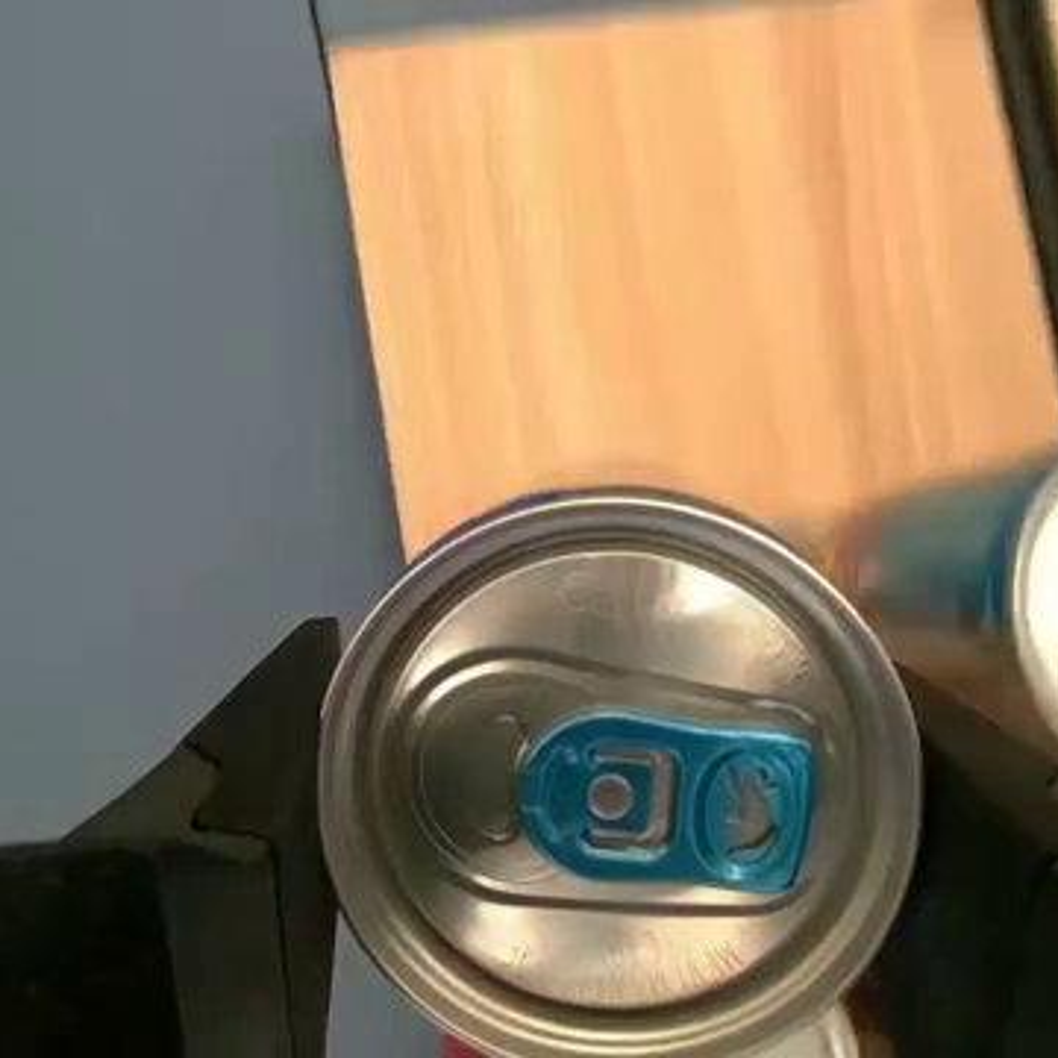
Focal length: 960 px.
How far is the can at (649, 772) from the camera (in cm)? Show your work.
True span: about 5.1 cm
Opposite edges: (321, 772), (918, 772)
Apparent span = 918 - 321 = 597 px
Depth = focal length * true span / apparent span = 960 * 5.1 / 597 = 8.2 cm
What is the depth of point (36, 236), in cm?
34.6
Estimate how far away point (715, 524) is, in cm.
9.1
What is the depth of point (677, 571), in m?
0.094
